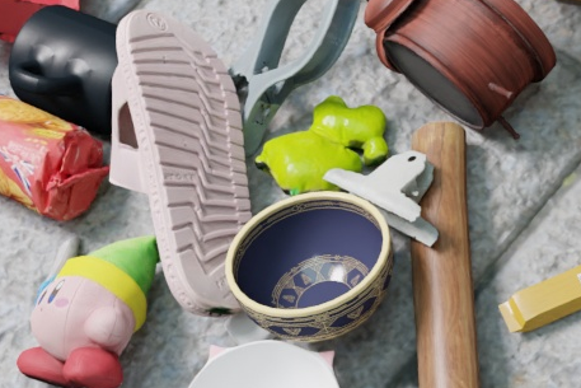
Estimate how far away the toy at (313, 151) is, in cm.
87.9
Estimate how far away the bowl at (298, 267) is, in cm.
79.6
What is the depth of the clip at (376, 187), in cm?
81.8
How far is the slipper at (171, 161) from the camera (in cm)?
85.7
